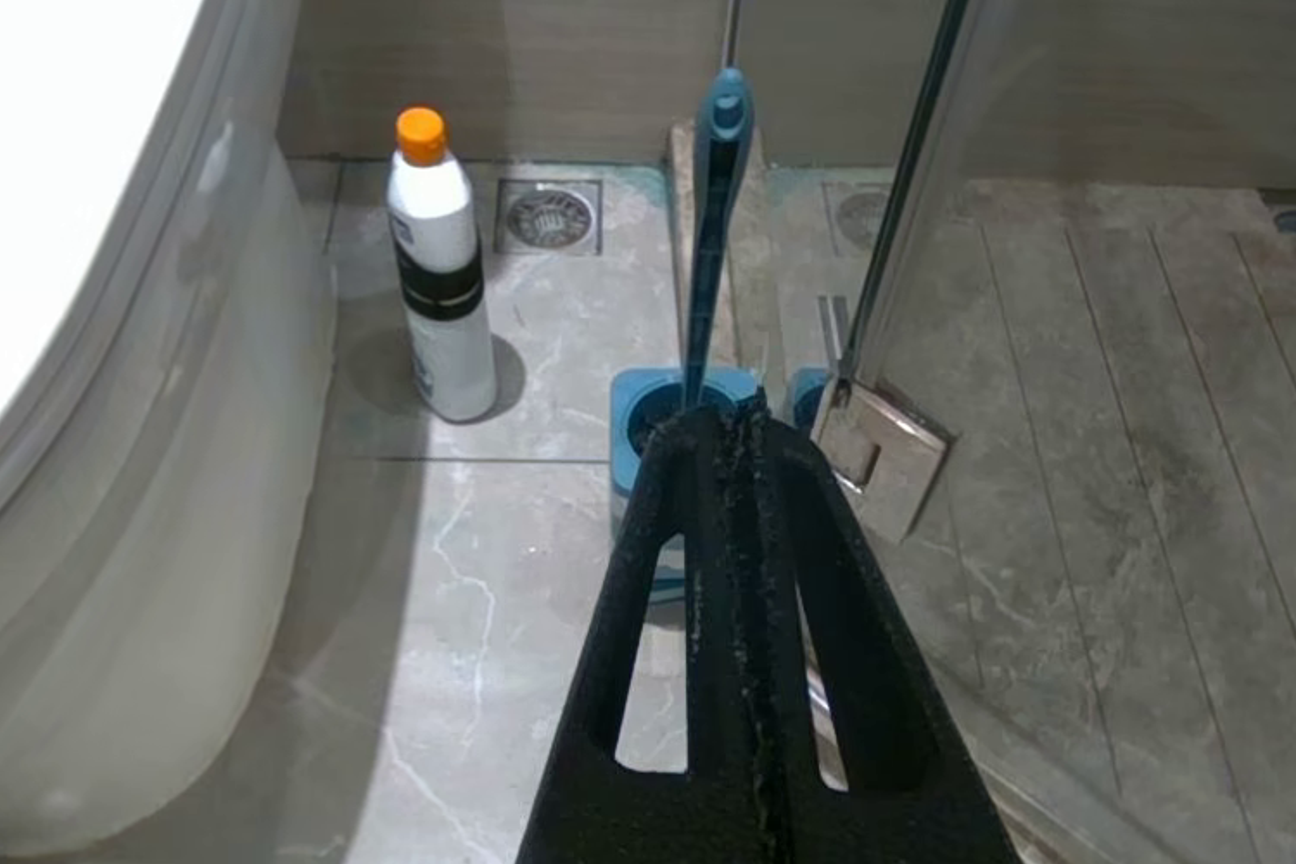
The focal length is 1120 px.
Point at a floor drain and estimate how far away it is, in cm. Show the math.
Position in the image: (550, 215)
Edge pixels: (503, 218), (591, 218)
Apparent size = 591 − 503 = 88 px
True size ≈ 8.5 cm
Depth = focal length × true size / apparent size = 1120 × 8.5 / 88 = 108.2 cm
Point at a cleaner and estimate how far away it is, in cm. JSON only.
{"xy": [427, 192], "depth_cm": 75.5}
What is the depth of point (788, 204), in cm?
104.0
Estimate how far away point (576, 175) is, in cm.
111.6
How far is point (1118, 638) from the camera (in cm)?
54.4
